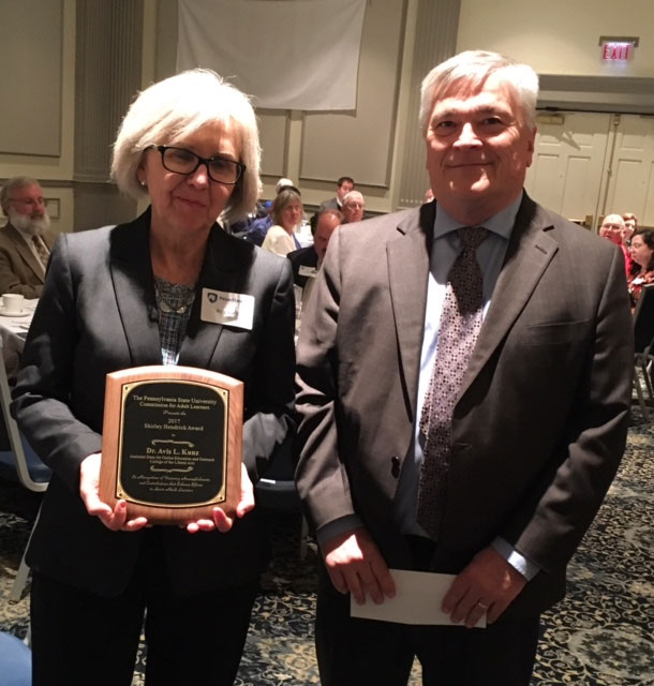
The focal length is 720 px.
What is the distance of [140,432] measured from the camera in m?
1.21

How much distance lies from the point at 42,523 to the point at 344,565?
0.59 metres

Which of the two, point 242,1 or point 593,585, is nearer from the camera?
point 593,585

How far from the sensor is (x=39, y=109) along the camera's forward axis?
28.2ft

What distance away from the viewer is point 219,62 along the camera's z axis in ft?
30.6

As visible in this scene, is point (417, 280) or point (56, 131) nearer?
point (417, 280)

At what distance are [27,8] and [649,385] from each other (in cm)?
769

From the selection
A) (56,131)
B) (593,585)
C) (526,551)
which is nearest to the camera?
(526,551)

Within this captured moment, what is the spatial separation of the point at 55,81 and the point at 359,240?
8.53 m

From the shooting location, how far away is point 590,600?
9.84ft

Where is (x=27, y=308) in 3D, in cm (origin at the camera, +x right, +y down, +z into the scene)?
(-157, -18, 379)

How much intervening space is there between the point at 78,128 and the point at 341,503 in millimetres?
8962

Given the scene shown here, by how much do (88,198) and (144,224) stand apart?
8.53 m

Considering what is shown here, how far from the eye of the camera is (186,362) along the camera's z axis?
134 centimetres

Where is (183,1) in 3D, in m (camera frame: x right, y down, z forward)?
(-1.84, -4.38, 9.25)

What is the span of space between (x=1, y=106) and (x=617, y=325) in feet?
28.0

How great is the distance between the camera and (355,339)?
136 centimetres

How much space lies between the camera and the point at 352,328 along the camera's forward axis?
137cm

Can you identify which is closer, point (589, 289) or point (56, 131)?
point (589, 289)

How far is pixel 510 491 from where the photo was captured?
132cm

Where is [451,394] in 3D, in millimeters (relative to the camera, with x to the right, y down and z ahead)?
(228, 95, 1316)

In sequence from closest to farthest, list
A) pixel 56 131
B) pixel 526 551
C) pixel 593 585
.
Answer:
1. pixel 526 551
2. pixel 593 585
3. pixel 56 131

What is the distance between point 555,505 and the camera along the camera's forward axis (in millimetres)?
1284
